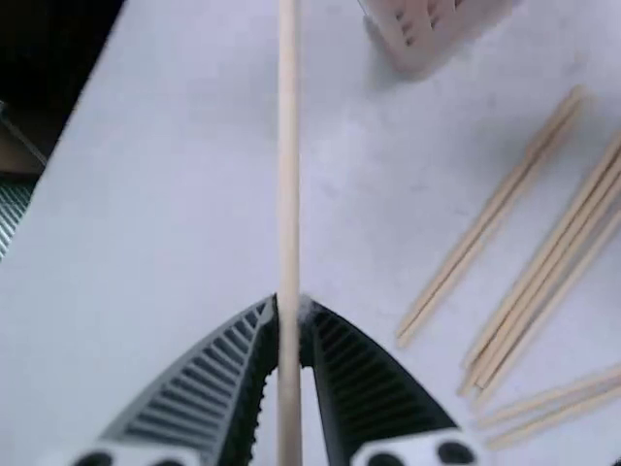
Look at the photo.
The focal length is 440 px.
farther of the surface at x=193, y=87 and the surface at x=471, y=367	the surface at x=193, y=87
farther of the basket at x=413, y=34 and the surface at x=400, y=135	the surface at x=400, y=135
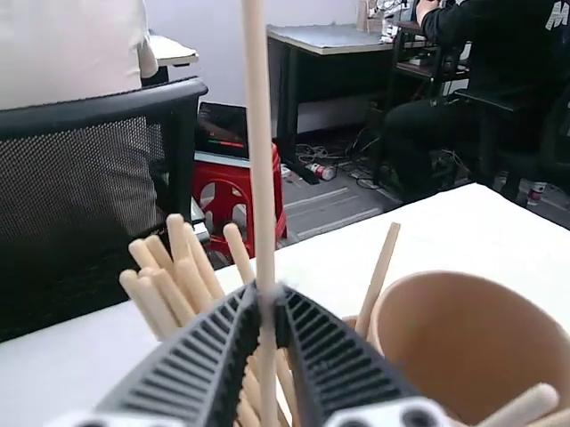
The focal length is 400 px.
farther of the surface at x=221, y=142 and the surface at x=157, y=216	the surface at x=221, y=142
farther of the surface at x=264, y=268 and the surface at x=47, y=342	the surface at x=47, y=342
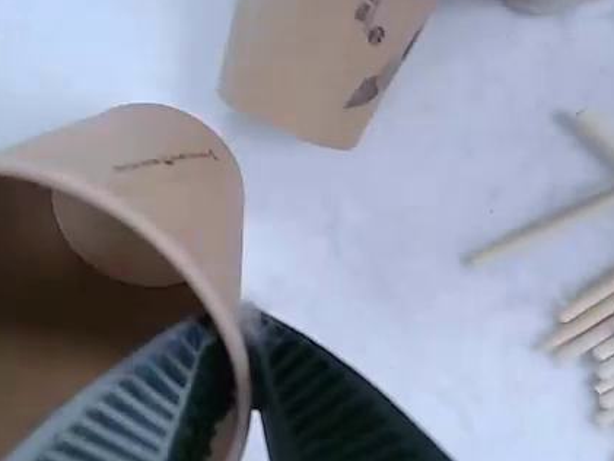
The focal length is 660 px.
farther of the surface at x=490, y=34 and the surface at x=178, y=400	the surface at x=490, y=34
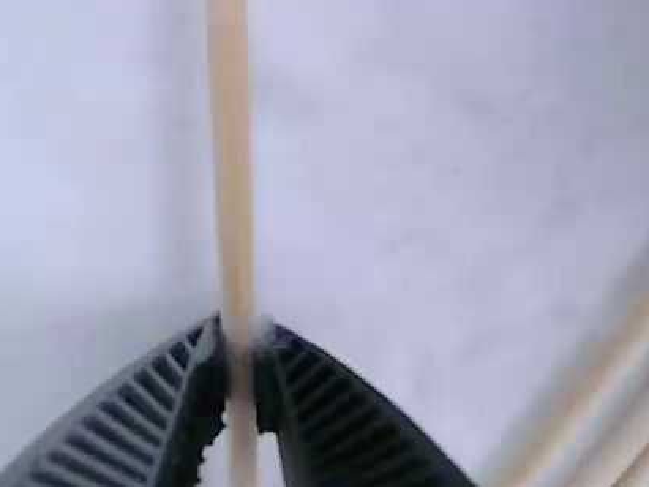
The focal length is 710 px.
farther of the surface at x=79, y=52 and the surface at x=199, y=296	the surface at x=199, y=296
